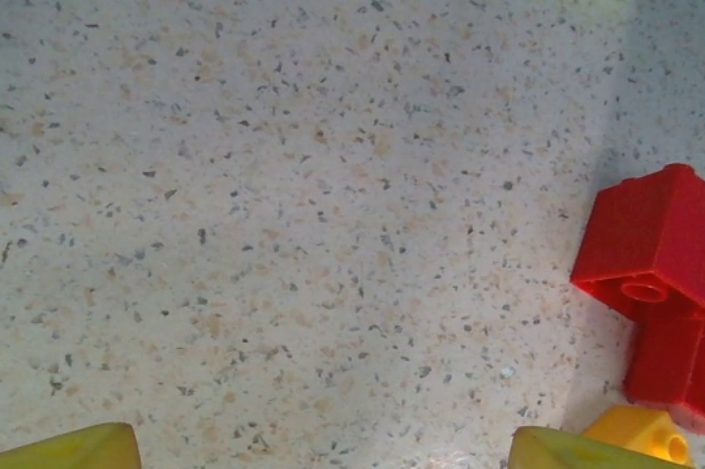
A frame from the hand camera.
Question: which direction does the yellow lego at pixel column 641, row 431 need to go to line up with the gripper, right or left as seen in the picture?
Answer: left

Question: Tell me the move, in the camera's own directions (left/right, up/down, forward/back), that brings the loose red legos at pixel column 661, row 235 to where the yellow lego at pixel column 641, row 431 is.
Answer: left 0.3 cm / down 6.0 cm / forward 0.4 cm

